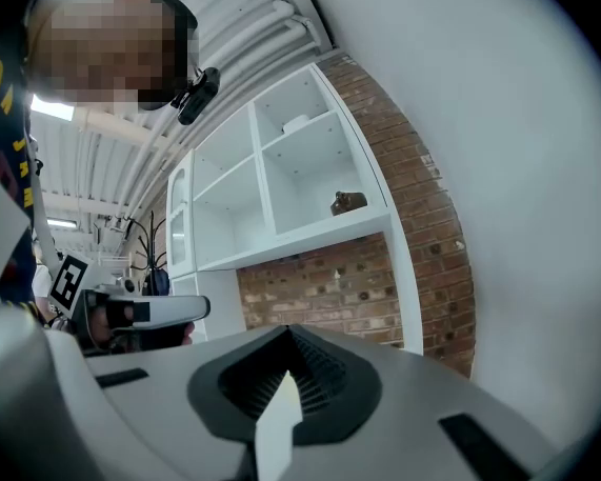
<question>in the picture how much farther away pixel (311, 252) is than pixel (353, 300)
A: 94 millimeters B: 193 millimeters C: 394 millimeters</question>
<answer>A</answer>
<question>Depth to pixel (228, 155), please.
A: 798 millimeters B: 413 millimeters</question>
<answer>A</answer>
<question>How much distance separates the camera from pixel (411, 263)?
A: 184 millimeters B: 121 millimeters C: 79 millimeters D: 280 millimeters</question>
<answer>D</answer>
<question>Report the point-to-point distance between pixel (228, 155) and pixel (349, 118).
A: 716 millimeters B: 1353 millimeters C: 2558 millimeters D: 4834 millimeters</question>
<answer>A</answer>
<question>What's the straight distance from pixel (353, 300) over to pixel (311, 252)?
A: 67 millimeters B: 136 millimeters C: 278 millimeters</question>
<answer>C</answer>
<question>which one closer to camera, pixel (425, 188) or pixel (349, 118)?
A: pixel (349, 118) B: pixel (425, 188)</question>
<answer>A</answer>
